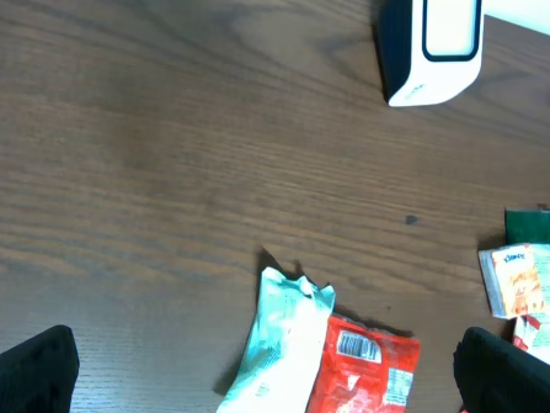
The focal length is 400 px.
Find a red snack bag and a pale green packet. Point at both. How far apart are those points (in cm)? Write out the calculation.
Red snack bag: pixel (370, 356), depth ≈ 36.5 cm
Pale green packet: pixel (268, 392), depth ≈ 33.6 cm
Offset in the image plane ≈ 9.6 cm
Depth offset = 36.5 - 33.6 = 2.9 cm
Straight-line distance = √(offset in the image plane² + depth offset²) = √(9.6² + 2.9²) = 10.0 cm
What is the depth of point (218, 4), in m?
0.394
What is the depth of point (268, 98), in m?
0.399
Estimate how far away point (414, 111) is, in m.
0.453
